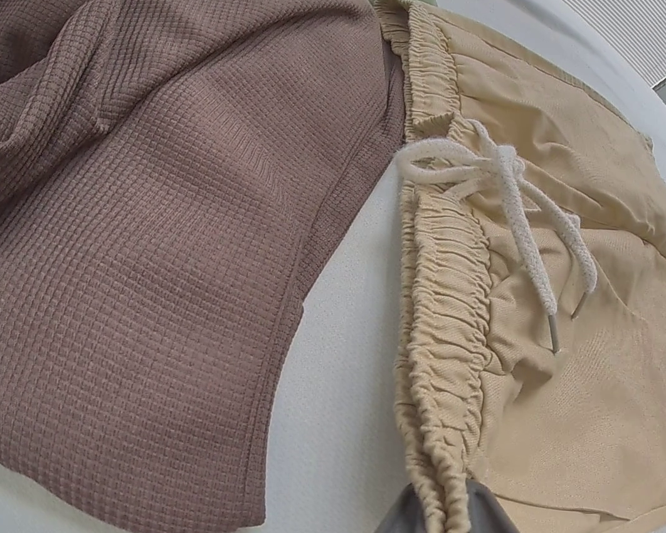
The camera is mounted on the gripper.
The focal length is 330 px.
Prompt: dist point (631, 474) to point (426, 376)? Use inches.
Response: 6.9 inches

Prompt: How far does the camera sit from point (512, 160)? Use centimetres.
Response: 11.5 centimetres

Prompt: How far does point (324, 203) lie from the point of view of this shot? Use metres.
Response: 0.141 metres

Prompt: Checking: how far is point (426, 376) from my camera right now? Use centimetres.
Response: 8.4 centimetres

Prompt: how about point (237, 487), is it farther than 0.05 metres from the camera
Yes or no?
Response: Yes

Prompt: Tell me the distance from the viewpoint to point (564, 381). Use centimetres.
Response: 12.9 centimetres

